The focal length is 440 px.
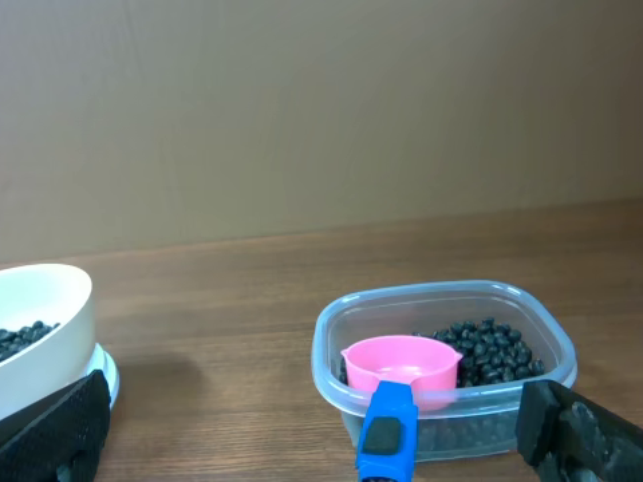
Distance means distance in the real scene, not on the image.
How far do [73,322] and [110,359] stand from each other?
0.310 feet

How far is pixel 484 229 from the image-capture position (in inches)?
22.82

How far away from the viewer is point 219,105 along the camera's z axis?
563mm

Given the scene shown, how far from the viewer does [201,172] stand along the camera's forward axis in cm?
60.2

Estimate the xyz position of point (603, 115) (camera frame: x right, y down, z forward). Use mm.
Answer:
(374, -166, 571)

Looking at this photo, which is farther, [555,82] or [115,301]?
[555,82]

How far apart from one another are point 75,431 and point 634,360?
39.8 cm

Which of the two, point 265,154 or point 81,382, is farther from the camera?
point 265,154

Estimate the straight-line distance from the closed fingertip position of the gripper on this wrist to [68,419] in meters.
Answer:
0.05

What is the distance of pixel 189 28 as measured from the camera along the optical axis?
0.52 meters

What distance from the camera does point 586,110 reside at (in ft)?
1.86

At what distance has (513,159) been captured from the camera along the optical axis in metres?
0.60

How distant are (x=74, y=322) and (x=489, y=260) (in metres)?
0.42

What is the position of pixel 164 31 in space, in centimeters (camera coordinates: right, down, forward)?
(-19.2, -25.6, 52.5)

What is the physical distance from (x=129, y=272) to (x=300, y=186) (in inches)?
10.23

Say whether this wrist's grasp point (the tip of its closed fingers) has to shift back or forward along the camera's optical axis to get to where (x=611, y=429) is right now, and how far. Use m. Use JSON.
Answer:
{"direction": "back", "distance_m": 0.025}

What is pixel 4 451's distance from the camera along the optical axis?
0.06m

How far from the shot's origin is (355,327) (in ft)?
1.10

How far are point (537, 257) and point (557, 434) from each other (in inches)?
18.26

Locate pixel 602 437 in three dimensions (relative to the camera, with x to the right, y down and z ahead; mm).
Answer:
(47, 33, 72)

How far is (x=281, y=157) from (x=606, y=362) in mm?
431

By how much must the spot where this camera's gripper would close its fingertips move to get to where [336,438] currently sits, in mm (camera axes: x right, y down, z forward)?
(11, 106, 213)

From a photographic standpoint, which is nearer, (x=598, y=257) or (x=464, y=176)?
(x=598, y=257)

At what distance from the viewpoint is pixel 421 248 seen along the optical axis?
0.55 m

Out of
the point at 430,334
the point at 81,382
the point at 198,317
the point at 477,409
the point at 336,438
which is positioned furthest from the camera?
the point at 198,317

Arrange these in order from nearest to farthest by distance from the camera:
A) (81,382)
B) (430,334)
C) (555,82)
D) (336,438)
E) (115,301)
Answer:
(81,382)
(336,438)
(430,334)
(115,301)
(555,82)

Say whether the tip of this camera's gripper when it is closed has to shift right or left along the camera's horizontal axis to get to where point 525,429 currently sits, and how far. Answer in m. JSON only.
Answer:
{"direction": "right", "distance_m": 0.047}
